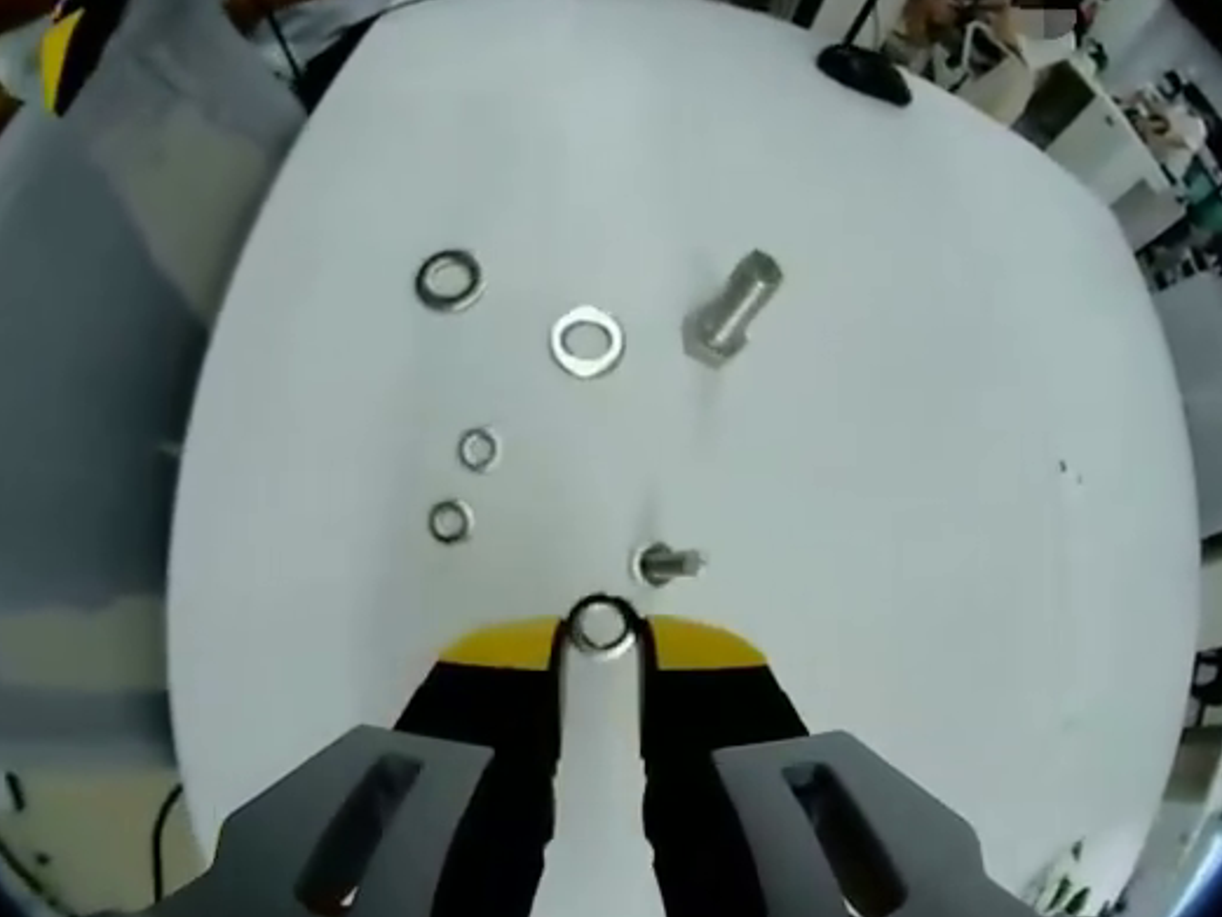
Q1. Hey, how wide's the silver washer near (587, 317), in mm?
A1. Something like 34 millimeters.

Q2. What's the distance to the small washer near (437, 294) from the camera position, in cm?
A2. Looks like 23.3 centimeters.

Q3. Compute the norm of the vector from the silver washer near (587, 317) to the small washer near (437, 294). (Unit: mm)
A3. roughly 75 millimeters

